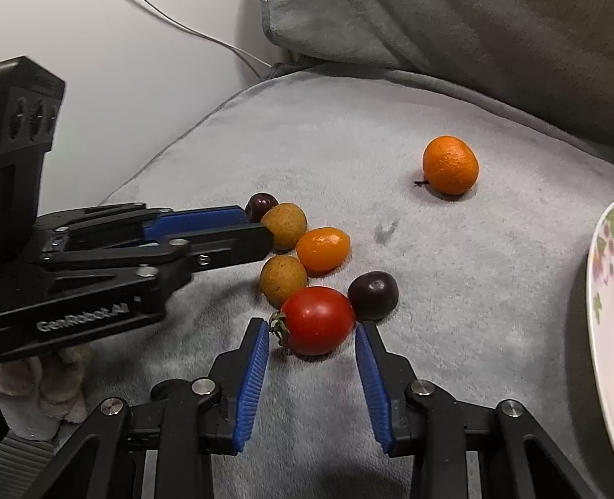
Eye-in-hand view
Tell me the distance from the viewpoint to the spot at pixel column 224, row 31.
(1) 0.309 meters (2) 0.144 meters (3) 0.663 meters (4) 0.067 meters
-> (1) 0.309 meters
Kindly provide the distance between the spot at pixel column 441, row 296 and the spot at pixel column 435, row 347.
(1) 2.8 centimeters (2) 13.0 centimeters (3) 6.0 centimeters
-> (1) 2.8 centimeters
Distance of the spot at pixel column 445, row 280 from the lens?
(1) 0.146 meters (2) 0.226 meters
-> (1) 0.146 meters
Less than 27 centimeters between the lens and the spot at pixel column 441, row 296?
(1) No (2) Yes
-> (2) Yes
